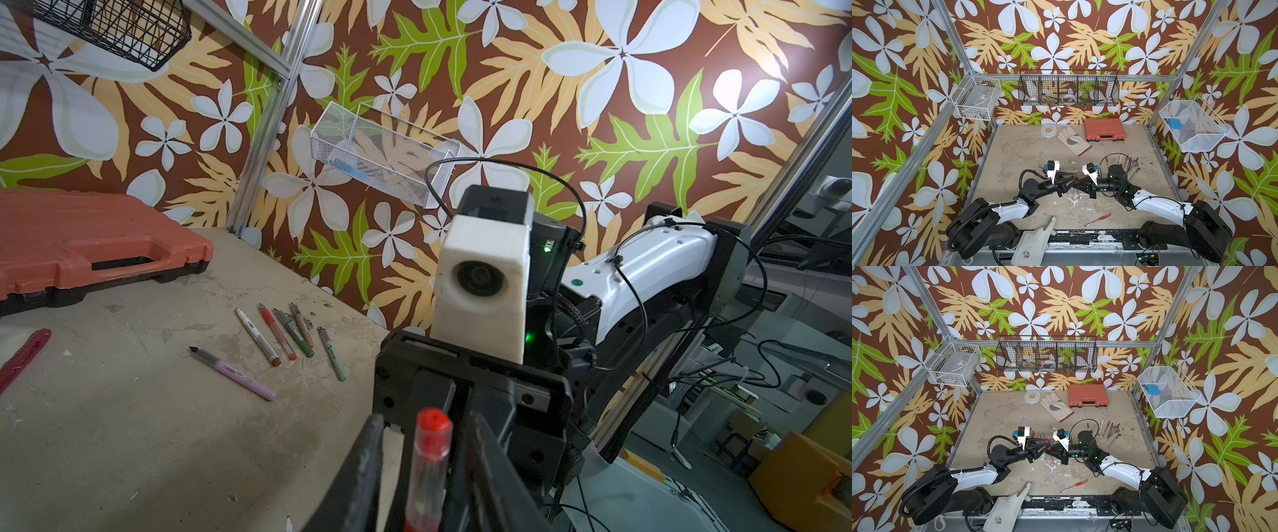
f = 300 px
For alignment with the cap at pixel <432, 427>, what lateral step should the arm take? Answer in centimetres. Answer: Right 0.2 centimetres
